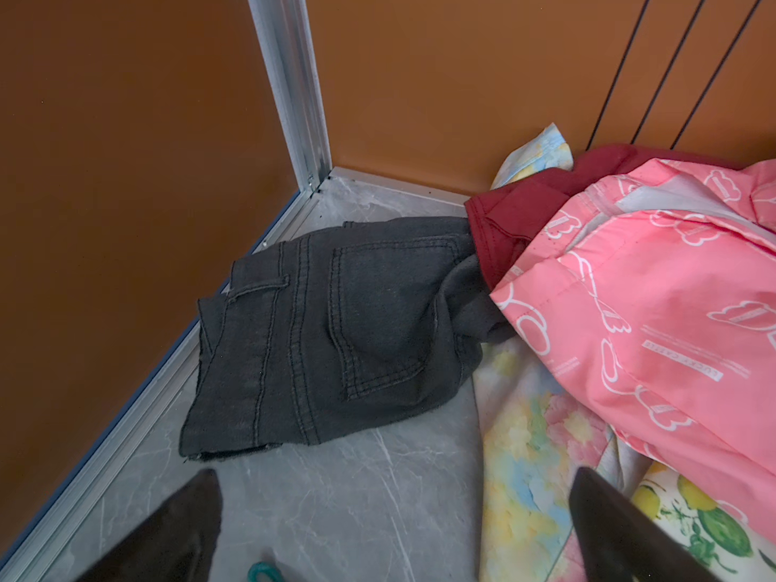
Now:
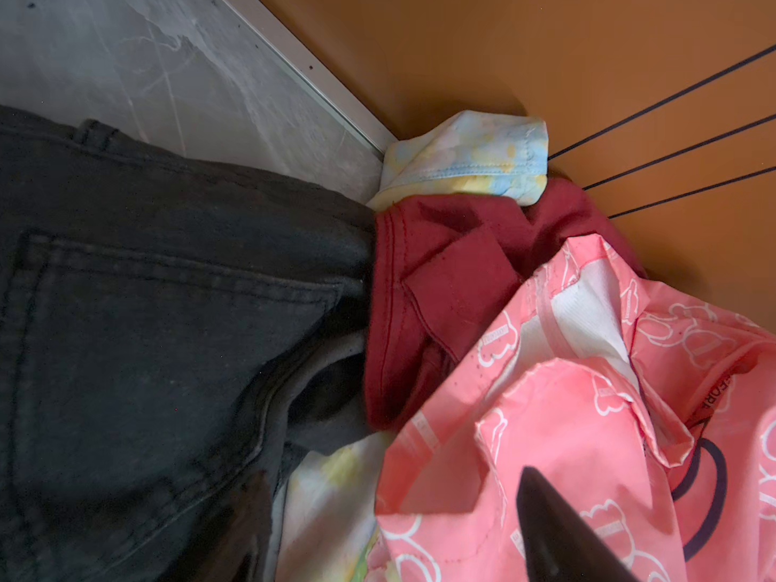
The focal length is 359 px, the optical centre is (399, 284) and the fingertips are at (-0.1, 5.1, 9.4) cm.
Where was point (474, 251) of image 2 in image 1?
[526, 192]
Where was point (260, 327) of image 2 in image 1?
[420, 262]
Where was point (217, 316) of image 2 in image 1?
[400, 259]
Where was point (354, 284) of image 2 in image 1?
[463, 235]
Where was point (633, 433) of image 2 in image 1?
[750, 250]
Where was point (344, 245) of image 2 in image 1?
[452, 221]
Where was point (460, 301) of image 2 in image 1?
[527, 216]
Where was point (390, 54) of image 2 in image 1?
[463, 159]
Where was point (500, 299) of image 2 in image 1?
[558, 208]
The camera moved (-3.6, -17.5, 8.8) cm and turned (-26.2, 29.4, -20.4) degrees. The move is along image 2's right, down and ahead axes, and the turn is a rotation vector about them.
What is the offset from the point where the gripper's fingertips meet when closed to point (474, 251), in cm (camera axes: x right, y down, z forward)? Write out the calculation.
In image 1: (526, 192)
Lens distortion: small
Without the rotation = (526, 192) rotated by (26.2, -29.4, 20.4) degrees = (404, 23)
Parallax in y = 23 - 251 = -228 px
Pixels from centre = 23 - 284 = -261 px
Depth = (focal length * move down - pixels from centre * move ahead) / parallax = (359 * (-17.5) - (-261) * 8.8) / (-228) = (-6282.5 - (-2296.8)) / (-228) = -3985.7 / (-228) = 17.5 cm
Right of the camera = (x - centre x) * depth / focal length = (474 - 399) * 17.5 / 359 = 3.7 cm
Down from the camera = (y - centre y) * depth / focal length = (251 - 284) * 17.5 / 359 = -1.6 cm
From the fingertips = (right, down, depth) - fingertips = (3.7, -1.6, 17.5) - (-0.1, 5.1, 9.4) = (3.8, -6.7, 8.1) cm
Would the fingertips close on that exact spot? no
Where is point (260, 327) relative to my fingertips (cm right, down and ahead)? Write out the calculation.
In image 1: (420, 262)
Lens distortion: small
Without the rotation = (420, 262) rotated by (26.2, -29.4, 20.4) degrees = (257, 38)
Parallax in y = 38 - 327 = -289 px
Pixels from centre = 38 - 284 = -246 px
Depth = (focal length * move down - pixels from centre * move ahead) / parallax = (359 * (-17.5) - (-246) * 8.8) / (-289) = (-6282.5 - (-2164.8)) / (-289) = -4117.7 / (-289) = 14.2 cm
Right of the camera = (x - centre x) * depth / focal length = (260 - 399) * 14.2 / 359 = -5.5 cm
Down from the camera = (y - centre y) * depth / focal length = (327 - 284) * 14.2 / 359 = 1.7 cm
From the fingertips = (right, down, depth) - fingertips = (-5.5, 1.7, 14.2) - (-0.1, 5.1, 9.4) = (-5.4, -3.4, 4.8) cm
Would the fingertips close on that exact spot? no
